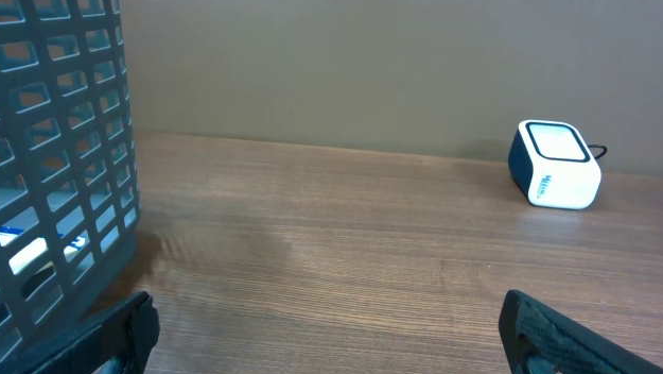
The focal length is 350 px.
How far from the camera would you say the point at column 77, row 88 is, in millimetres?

243 millimetres

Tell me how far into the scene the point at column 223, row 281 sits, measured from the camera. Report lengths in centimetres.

33.0 centimetres

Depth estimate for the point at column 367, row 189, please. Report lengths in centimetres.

49.5 centimetres

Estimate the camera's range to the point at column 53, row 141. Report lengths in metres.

0.221 metres

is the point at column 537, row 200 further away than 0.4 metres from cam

yep

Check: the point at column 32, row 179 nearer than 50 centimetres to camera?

yep

